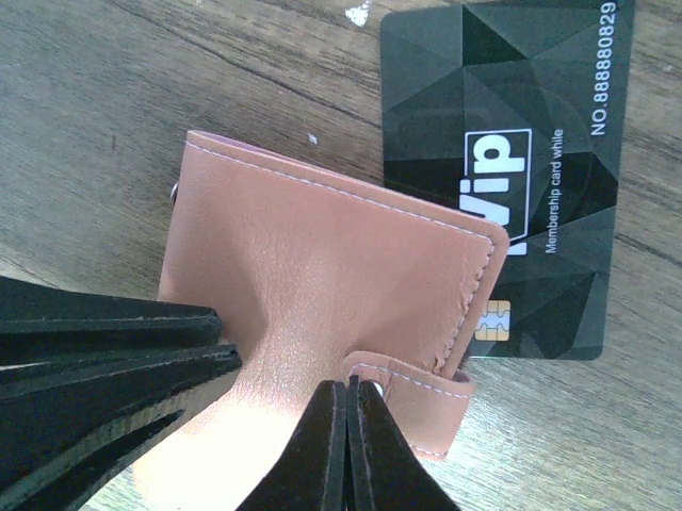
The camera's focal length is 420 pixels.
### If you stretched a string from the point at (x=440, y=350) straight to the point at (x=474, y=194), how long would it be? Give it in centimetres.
They're about 3.8 cm apart.

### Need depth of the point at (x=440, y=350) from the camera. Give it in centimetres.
The point at (x=440, y=350) sits about 9.6 cm away.

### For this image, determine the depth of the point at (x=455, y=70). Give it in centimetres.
The point at (x=455, y=70) sits about 9.6 cm away.

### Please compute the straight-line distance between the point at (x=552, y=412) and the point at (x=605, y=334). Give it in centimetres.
roughly 2.5 cm

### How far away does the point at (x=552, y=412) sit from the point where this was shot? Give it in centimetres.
About 11.0 cm.

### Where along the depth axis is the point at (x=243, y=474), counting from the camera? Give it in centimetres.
Maybe 11.6 cm.

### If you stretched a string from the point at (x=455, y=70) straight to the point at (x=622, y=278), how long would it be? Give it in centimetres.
6.4 cm

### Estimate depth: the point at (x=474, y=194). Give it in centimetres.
The camera is 10.1 cm from the point at (x=474, y=194).

